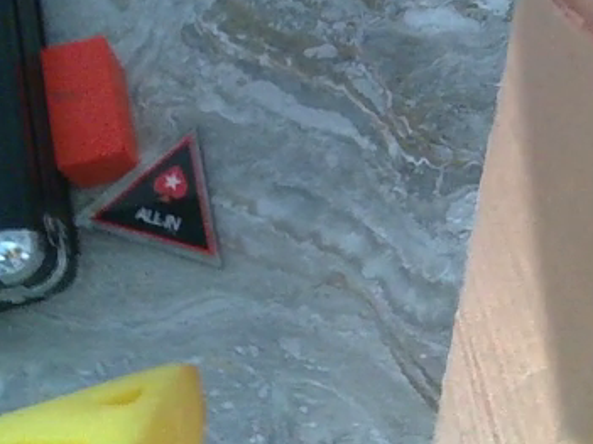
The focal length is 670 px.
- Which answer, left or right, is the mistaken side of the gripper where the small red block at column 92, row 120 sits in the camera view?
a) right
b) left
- a) right
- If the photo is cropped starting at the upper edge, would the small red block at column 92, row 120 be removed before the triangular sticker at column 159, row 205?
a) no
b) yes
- b) yes
